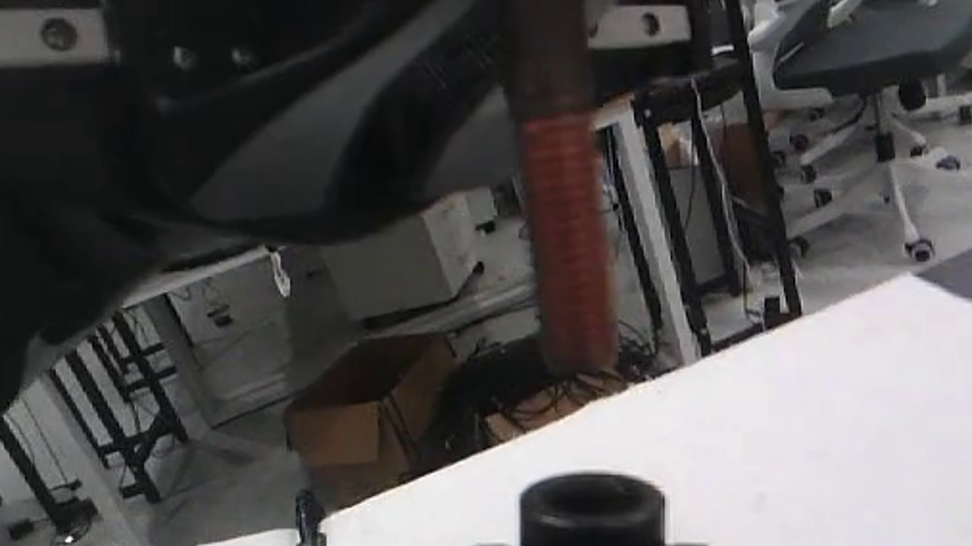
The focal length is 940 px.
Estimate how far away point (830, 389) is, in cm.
66.9
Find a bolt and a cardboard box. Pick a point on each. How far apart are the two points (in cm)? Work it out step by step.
Bolt: pixel (60, 35), depth ≈ 14.2 cm
Cardboard box: pixel (360, 420), depth ≈ 207.0 cm
Gap across the image ≈ 46.4 cm
Depth gap = 207.0 - 14.2 = 192.8 cm
Total distance = √(gap across the image² + depth gap²) = √(46.4² + 192.8²) = 198.3 cm
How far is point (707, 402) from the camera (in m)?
0.70
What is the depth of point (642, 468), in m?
0.65
